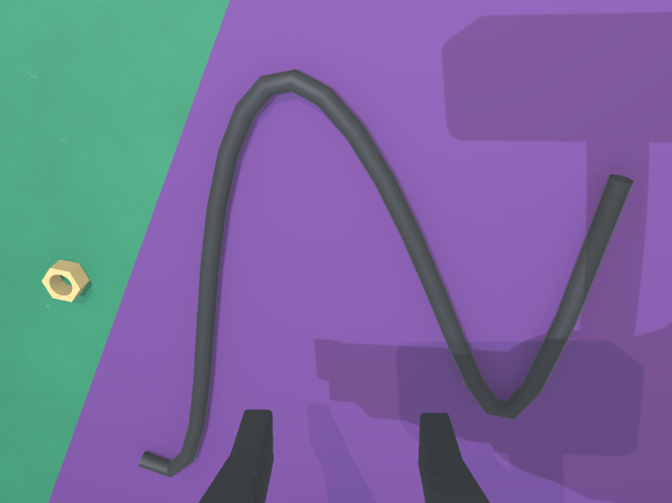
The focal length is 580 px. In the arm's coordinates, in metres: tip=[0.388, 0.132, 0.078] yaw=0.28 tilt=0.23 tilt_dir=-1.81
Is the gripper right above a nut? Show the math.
Nut: pixel (61, 286)
Spot straight below the gripper: (363, 328)
Gap right in the picture ≈ -0.112 m
Gap up in the picture ≈ 0.009 m
Picture right, in the arm's axes = (cos(yaw), sin(yaw)) = (cos(0.28), sin(0.28)) = (0.961, 0.276)
Picture up, in the arm's axes = (-sin(yaw), cos(yaw)) = (-0.276, 0.961)
Move = gap right × picture right + gap up × picture up = -0.112 × (0.961, 0.276) + 0.009 × (-0.276, 0.961) = (-0.110, -0.022) m
Target = tip + move = (0.388, 0.132) + (-0.110, -0.022) = (0.278, 0.110) m
Distance to move = √((-0.110)² + (-0.022)²) = 0.112 m
Lined up (within 0.02 m)? 0.112 ≥ 0.02, so no
